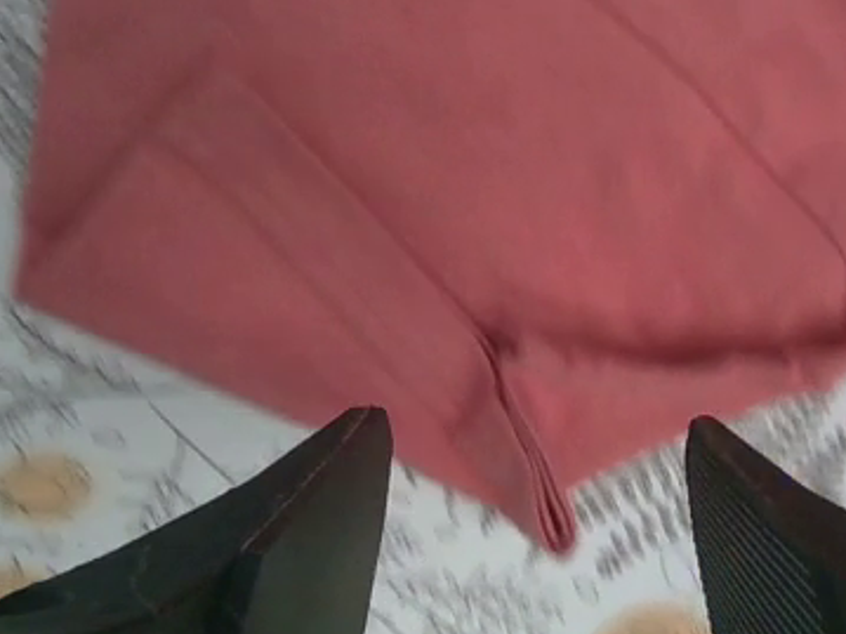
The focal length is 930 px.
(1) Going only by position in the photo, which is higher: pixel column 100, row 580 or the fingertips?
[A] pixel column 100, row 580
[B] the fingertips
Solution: B
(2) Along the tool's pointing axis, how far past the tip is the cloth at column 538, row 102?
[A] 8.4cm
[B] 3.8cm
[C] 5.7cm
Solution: A
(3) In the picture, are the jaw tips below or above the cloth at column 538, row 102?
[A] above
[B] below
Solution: B
